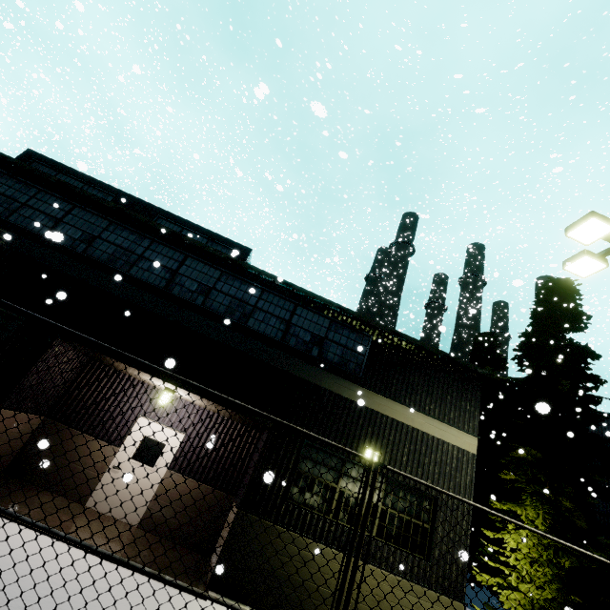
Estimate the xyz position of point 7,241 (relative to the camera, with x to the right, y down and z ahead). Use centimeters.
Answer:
(-849, -181, 870)

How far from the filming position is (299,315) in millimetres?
9906

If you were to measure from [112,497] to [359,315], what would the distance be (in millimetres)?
8798

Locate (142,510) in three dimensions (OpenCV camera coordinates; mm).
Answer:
(-4491, 5677, 8430)

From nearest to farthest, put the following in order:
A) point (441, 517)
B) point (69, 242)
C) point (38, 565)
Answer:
1. point (38, 565)
2. point (441, 517)
3. point (69, 242)

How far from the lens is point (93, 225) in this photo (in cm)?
965

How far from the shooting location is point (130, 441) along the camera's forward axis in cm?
903

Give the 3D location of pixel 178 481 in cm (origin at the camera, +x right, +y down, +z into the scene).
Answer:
(-366, 513, 884)

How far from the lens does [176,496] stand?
8.70 m

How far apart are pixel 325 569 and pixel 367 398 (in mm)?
4135

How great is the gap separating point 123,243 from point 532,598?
53.7ft

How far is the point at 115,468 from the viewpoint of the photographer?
28.3 feet

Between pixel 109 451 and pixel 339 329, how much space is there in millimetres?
7694

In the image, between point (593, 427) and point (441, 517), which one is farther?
point (593, 427)

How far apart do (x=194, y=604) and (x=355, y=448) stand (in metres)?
4.69

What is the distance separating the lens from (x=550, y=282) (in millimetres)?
20484

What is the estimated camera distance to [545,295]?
20.0 metres

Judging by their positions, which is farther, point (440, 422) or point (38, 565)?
point (440, 422)

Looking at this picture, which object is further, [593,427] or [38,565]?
[593,427]

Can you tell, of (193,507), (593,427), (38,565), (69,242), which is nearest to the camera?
(38,565)

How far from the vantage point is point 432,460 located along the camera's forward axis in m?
8.70

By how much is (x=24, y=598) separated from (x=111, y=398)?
5751 mm

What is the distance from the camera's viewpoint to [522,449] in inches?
450
